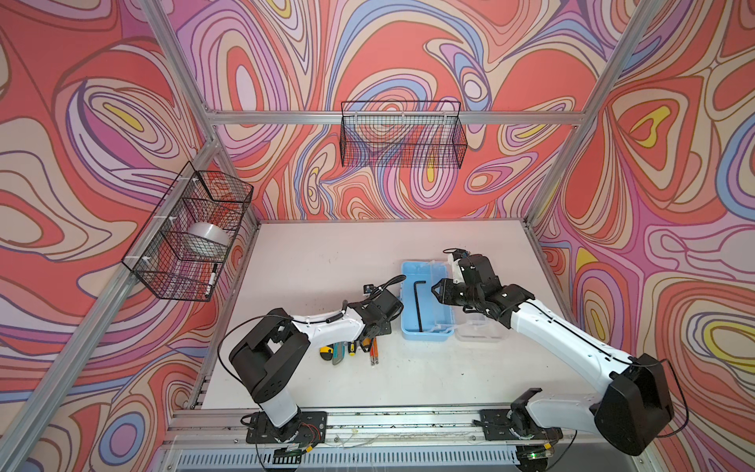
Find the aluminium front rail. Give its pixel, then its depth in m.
(430, 437), 0.737 m
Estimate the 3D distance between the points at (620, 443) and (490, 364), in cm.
43.1
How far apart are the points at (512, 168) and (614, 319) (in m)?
0.605
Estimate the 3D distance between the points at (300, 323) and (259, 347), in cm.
7.5
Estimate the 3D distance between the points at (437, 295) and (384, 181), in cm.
54.6
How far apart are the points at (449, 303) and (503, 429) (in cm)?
35.5
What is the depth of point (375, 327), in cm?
67.1
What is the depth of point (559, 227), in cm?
108.3
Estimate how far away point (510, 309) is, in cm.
55.7
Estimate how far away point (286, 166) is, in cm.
108.1
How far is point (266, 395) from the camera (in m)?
0.465
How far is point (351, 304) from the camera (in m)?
0.664
